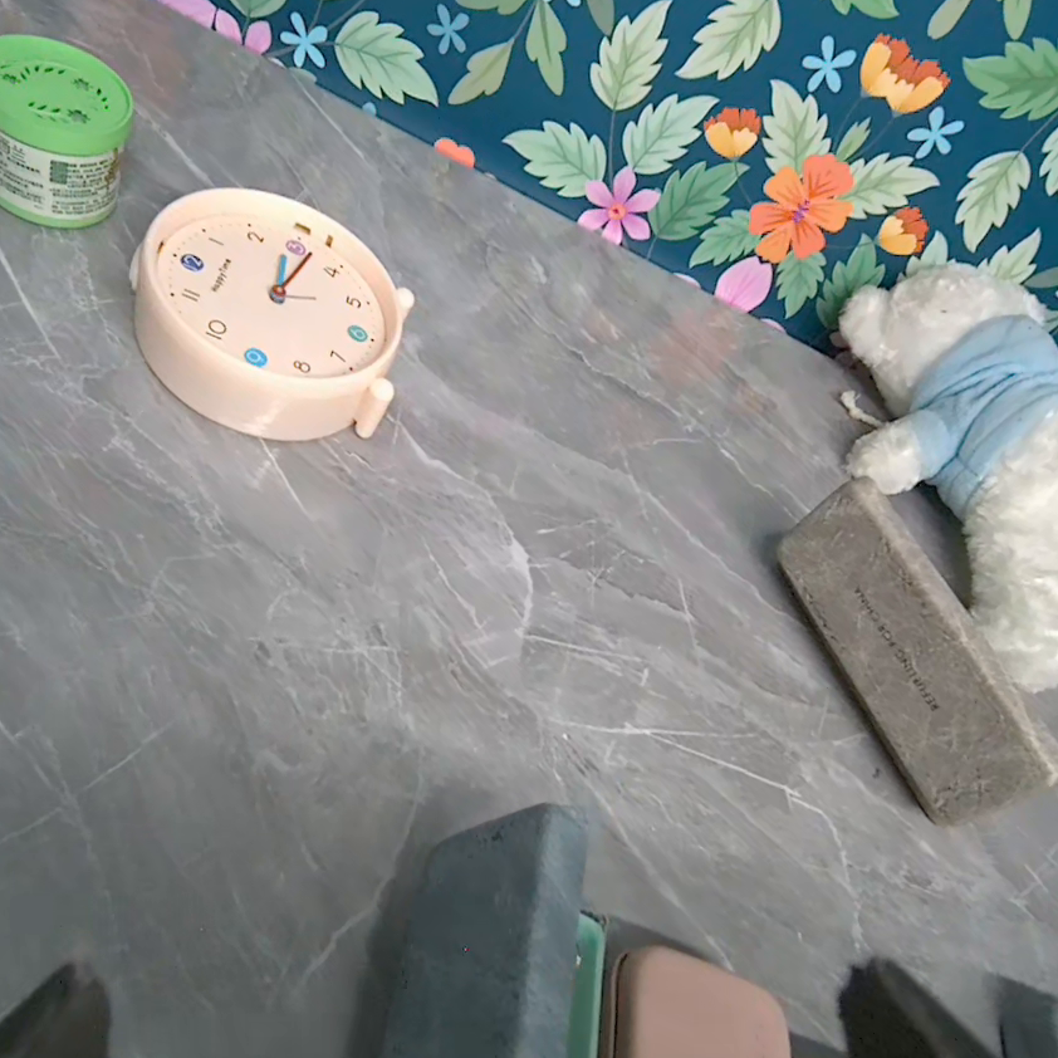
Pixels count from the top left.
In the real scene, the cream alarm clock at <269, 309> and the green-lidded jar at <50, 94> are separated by 0.13 m, point to point.
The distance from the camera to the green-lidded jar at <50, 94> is 0.39 m.
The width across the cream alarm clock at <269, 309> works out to 0.12 m.
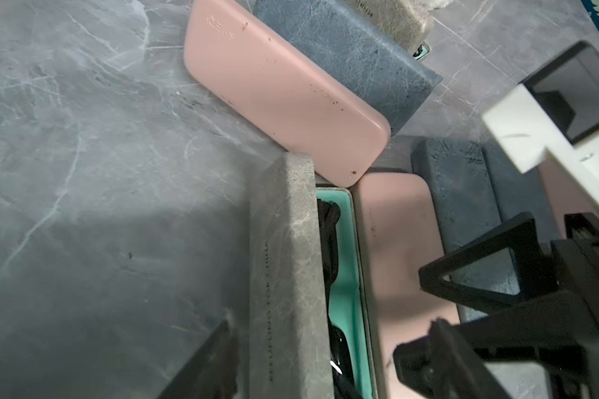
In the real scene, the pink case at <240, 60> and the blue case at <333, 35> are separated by 0.08 m, point to point.
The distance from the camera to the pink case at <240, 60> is 0.22 m.
